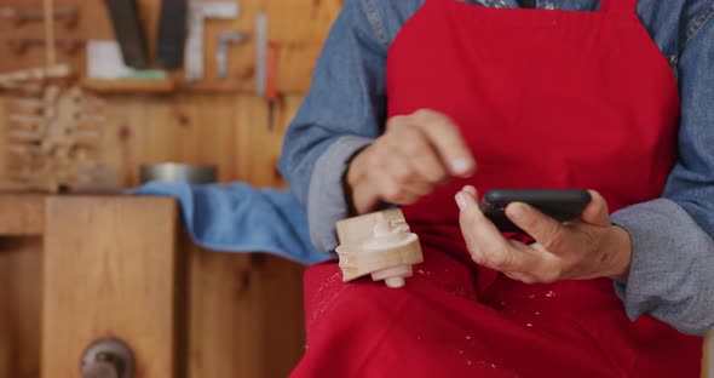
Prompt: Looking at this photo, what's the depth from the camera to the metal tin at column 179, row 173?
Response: approx. 1954 millimeters

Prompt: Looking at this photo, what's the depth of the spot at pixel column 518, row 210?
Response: approx. 1024 millimeters

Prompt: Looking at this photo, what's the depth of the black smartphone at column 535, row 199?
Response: approx. 1025 millimeters

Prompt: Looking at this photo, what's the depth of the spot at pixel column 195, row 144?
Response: approx. 2308 millimeters

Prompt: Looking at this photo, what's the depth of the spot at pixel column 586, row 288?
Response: approx. 1250 millimeters

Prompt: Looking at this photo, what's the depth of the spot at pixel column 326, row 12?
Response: approx. 2314 millimeters

